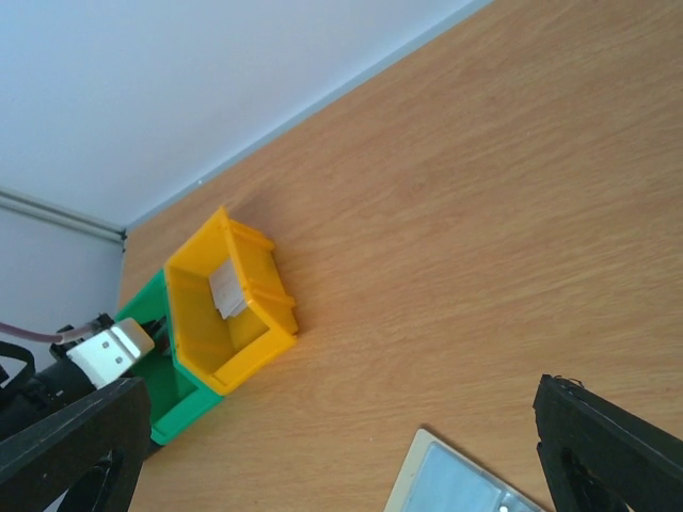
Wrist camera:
Operator: Checking: how far is the yellow bin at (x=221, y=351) from my camera right now (mm)? A rough figure will do. Answer in a sentence.
Robot: In this image, the depth of the yellow bin is roughly 494 mm.
Operator: how much to nudge the hand left or right for the yellow bin
(in mm) A rough figure will do. Answer in a sentence.
Robot: Seen from the wrist camera, the yellow bin is offset from the fingertips by 142 mm left.
